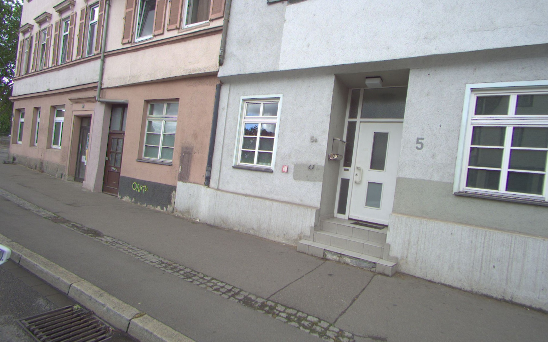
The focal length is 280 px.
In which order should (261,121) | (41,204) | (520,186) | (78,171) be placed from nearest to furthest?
(520,186), (261,121), (41,204), (78,171)

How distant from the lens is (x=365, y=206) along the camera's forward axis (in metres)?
6.10

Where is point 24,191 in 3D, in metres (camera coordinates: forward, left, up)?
(8.26, 7.35, -0.37)

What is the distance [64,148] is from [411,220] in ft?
42.5

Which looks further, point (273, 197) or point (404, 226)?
point (273, 197)

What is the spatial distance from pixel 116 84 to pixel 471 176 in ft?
33.3

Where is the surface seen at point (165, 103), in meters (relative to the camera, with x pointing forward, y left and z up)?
(8.40, 3.26, 2.17)

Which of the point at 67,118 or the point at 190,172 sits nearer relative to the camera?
the point at 190,172

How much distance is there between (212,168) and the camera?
7.19m

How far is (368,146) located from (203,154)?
4065 mm

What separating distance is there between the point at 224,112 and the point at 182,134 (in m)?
1.50

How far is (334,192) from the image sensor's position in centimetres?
620

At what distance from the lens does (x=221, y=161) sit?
7087mm

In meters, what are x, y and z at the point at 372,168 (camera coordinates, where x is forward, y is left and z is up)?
(6.05, -2.08, 0.22)

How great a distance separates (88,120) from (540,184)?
13.9m

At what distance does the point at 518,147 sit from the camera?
4141 mm

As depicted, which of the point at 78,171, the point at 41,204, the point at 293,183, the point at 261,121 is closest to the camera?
the point at 293,183

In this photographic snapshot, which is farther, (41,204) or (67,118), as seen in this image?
(67,118)

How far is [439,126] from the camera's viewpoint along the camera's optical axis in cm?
462

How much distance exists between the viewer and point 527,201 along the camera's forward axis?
13.2 ft

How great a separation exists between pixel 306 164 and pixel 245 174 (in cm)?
158

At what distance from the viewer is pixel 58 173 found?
457 inches

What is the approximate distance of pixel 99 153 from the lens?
9798mm
